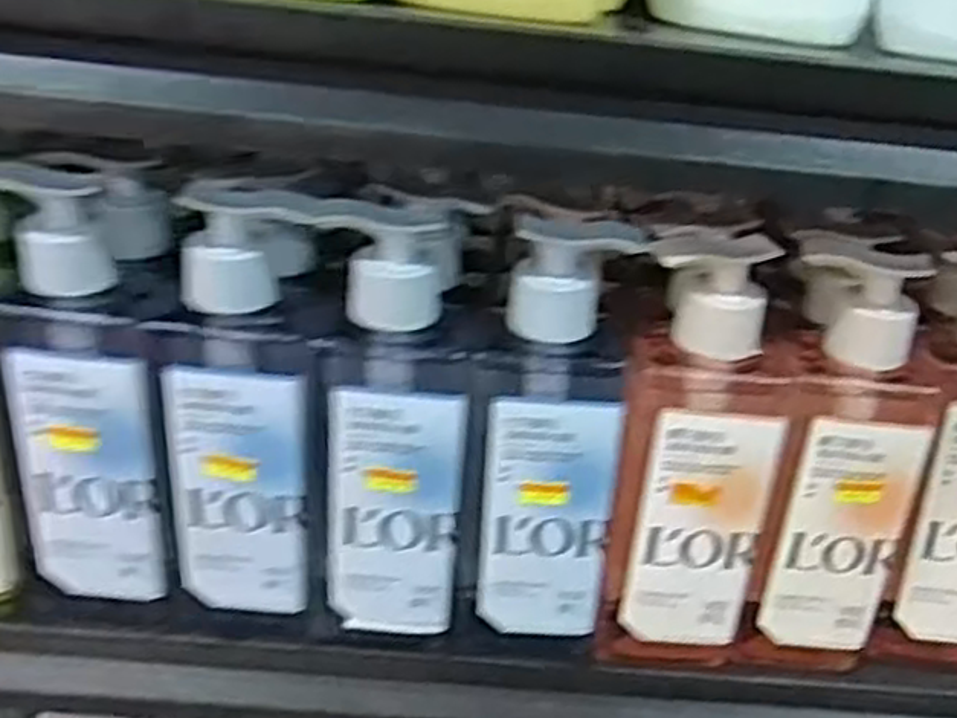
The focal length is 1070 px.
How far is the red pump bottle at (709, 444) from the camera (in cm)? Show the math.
Endpoints: (731, 230), (679, 661)
Physical size ≈ 20.5 cm
Size in the image = √((731 - 679)² + (661 - 230)²) = 434 px
Distance from the camera = focal length · physical size / size in the image = 1070 · 20.5 / 434 = 50.5 cm
